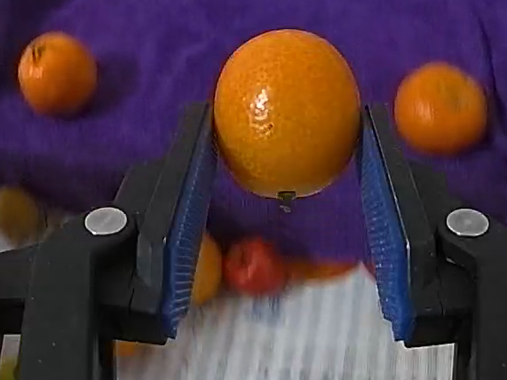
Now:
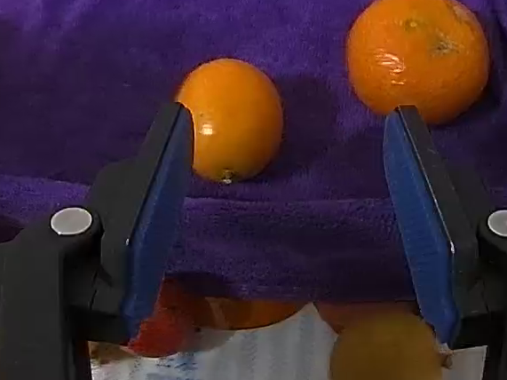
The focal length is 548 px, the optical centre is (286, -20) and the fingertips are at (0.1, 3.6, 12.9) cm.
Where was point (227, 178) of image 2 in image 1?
[286, 197]
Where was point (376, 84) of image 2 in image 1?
[413, 128]
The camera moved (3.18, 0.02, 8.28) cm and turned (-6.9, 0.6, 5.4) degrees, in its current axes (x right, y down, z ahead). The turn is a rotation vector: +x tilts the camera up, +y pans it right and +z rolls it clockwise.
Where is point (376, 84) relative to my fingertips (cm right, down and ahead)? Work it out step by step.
Same point in image 1: (413, 128)
Lens distortion: too large to triangulate
Depth by eye ≈ 15.0 cm
Right of the camera = (x - centre x) · depth / focal length = (376 - 286) · 15.0 / 548 = 2.5 cm
Down from the camera = (y - centre y) · depth / focal length = (84 - (-20)) · 15.0 / 548 = 2.8 cm
From the fingertips = (right, down, depth) - fingertips = (2.5, 2.8, 15.0) - (0.1, 3.6, 12.9) = (2.4, -0.8, 2.1) cm
Between the fingers? no
